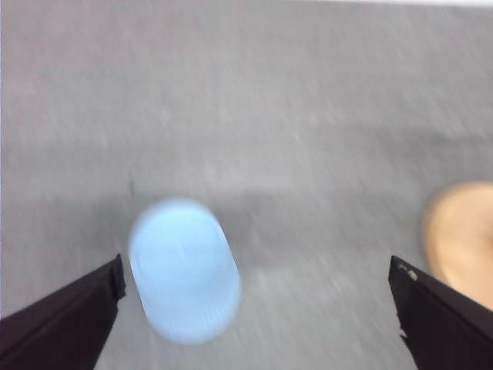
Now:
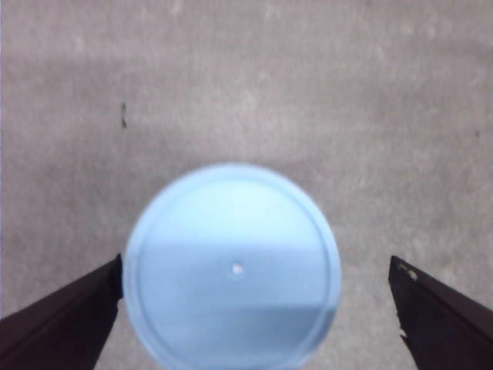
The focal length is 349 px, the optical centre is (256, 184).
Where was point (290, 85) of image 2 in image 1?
[238, 162]
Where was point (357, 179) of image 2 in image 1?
[282, 219]
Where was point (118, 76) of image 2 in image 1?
[129, 164]
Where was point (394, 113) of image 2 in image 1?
[307, 176]
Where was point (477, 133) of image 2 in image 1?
[363, 186]
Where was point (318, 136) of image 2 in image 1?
[257, 194]
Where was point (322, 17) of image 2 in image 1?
[259, 118]
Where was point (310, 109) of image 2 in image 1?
[252, 176]
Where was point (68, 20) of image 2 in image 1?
[98, 132]
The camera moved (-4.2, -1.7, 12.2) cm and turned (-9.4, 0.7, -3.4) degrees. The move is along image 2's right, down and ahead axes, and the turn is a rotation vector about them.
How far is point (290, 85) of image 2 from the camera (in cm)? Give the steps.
Same point in image 1: (238, 162)
Lens distortion: small
With the camera's turn undone = (238, 162) rotated by (9.4, -0.7, 3.4) degrees = (236, 102)
Parallax in x = 236 - 290 = -54 px
Pixels from centre = 236 - 256 = -20 px
Depth = (focal length * move right - pixels from centre * move ahead) / parallax = (349 * (-4.2) - (-20) * 12.2) / (-54) = (-1465.8 - (-244)) / (-54) = -1221.8 / (-54) = 22.6 cm
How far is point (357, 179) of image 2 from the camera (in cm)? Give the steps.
Same point in image 1: (282, 219)
Lens distortion: small
With the camera's turn undone = (282, 219) rotated by (9.4, -0.7, 3.4) degrees = (277, 163)
Parallax in x = 277 - 357 = -80 px
Pixels from centre = 277 - 256 = 21 px
Depth = (focal length * move right - pixels from centre * move ahead) / parallax = (349 * (-4.2) - 21 * 12.2) / (-80) = (-1465.8 - 256.2) / (-80) = -1722 / (-80) = 21.5 cm
